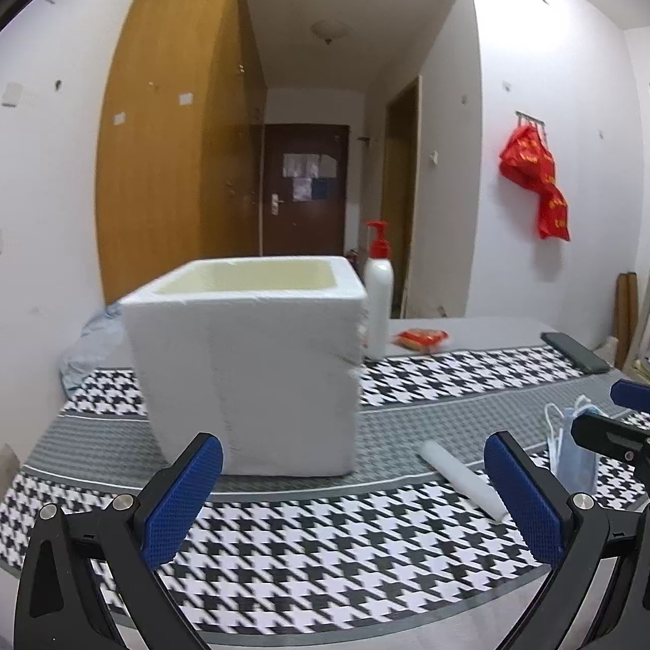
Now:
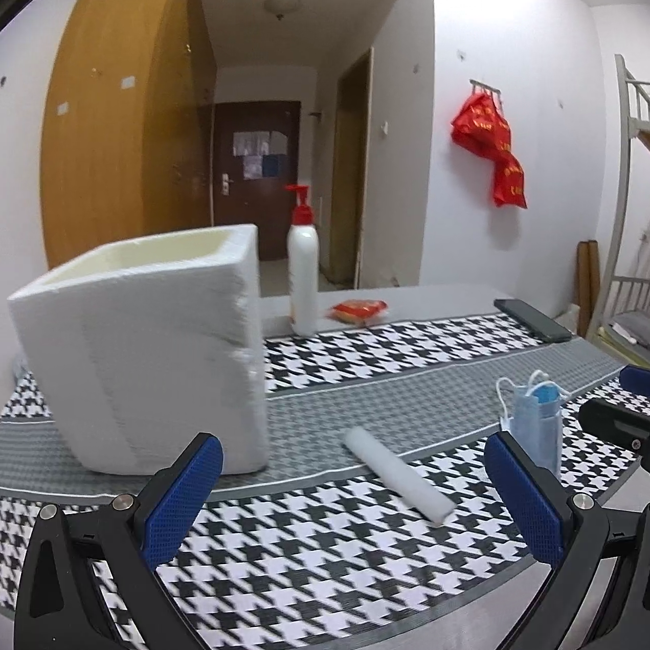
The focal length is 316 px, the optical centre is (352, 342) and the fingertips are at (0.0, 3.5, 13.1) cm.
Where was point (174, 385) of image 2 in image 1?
[290, 395]
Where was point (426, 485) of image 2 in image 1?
[488, 490]
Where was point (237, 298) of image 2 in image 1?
[359, 326]
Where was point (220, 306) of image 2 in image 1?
[345, 331]
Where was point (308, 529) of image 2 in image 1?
[391, 523]
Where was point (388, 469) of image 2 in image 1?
[457, 476]
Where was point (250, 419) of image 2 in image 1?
[352, 428]
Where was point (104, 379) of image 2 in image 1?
[220, 386]
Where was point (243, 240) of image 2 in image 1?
[349, 275]
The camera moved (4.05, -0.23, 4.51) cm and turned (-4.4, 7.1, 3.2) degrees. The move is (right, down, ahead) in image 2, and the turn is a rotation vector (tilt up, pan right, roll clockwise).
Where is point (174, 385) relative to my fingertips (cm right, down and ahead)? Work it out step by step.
In image 1: (290, 395)
Lens distortion: too large to triangulate
Depth ≈ 17.0 cm
Right of the camera ≈ -10.9 cm
Down from the camera ≈ 2.6 cm
From the fingertips = (right, down, depth) − fingertips = (-10.9, 2.6, 17.0) − (0.0, 3.5, 13.1) = (-10.9, -0.9, 3.9) cm
Is that point where the fingertips would close? no
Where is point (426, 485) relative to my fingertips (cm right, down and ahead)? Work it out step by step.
In image 1: (488, 490)
Lens distortion: too large to triangulate
Depth ≈ 21.0 cm
Right of the camera ≈ 5.4 cm
Down from the camera ≈ 10.5 cm
From the fingertips = (right, down, depth) − fingertips = (5.4, 10.5, 21.0) − (0.0, 3.5, 13.1) = (5.4, 7.0, 7.9) cm
Is that point where the fingertips would close? no
